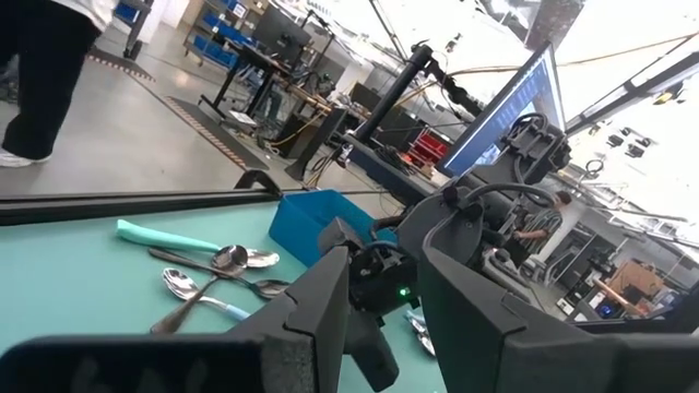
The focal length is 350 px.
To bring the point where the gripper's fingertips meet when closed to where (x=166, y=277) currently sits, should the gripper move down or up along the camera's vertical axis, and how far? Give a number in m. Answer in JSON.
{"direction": "down", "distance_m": 0.057}

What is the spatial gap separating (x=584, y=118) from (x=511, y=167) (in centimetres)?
338.7

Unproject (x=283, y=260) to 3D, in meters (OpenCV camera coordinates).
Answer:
(-0.100, 0.088, 0.514)

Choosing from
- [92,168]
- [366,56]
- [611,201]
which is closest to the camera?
[92,168]

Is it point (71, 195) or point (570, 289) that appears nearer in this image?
point (71, 195)

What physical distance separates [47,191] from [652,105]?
5.034 metres

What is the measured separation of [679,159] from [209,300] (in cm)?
477.6

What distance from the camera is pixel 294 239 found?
0.543m

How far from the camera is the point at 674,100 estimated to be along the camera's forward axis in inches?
139.38

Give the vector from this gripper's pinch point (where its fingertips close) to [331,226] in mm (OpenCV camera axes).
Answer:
(-31, 7, 238)

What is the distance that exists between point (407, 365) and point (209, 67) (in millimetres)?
5760

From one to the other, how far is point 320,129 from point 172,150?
160.0cm

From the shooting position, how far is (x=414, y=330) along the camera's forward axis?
22.01 inches

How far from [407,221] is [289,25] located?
4158 mm

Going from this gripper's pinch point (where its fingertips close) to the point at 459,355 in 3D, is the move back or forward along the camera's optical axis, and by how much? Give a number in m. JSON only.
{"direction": "back", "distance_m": 0.034}

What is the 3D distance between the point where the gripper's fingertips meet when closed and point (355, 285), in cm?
22.8

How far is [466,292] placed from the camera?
0.074m

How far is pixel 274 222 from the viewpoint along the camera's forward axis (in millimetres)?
552

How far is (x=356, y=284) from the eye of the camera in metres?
0.330

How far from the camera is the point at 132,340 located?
0.116 feet

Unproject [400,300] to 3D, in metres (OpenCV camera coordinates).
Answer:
(0.045, 0.095, 0.335)

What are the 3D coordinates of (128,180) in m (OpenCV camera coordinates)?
(-1.328, -0.115, 2.079)

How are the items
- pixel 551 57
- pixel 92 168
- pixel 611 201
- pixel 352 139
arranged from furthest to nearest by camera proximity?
pixel 611 201 → pixel 92 168 → pixel 352 139 → pixel 551 57

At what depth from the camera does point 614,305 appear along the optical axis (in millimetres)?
3328

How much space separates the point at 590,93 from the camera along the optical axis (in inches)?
129.96

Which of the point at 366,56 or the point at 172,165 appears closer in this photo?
the point at 172,165
